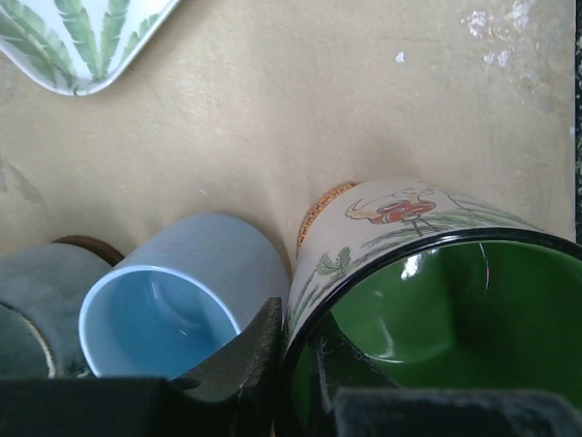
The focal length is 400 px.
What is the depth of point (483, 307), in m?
0.192
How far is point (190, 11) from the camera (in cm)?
24.4
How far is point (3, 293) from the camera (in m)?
0.211
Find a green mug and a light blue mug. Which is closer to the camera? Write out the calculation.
Green mug: at (458, 296), depth ≈ 20.5 cm
Light blue mug: at (185, 291), depth ≈ 28.1 cm
Compare the depths: 20.5 < 28.1
Answer: green mug
